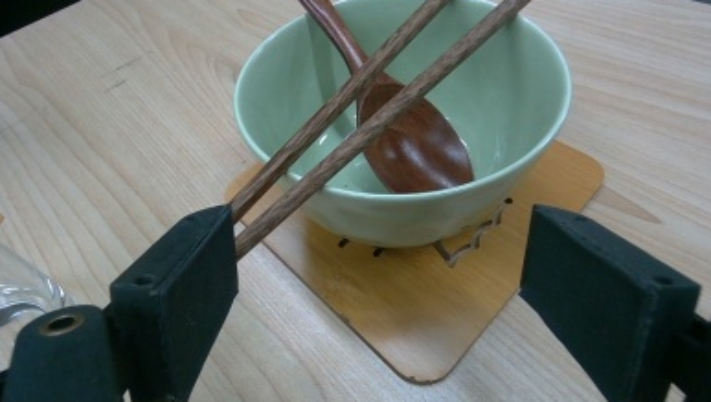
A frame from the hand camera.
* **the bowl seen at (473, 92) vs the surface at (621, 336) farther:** bowl seen at (473, 92)
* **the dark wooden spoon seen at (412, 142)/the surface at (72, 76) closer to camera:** dark wooden spoon seen at (412, 142)
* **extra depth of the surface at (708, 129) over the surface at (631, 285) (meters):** 0.137
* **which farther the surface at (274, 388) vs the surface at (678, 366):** surface at (274, 388)
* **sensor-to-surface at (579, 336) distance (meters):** 0.081
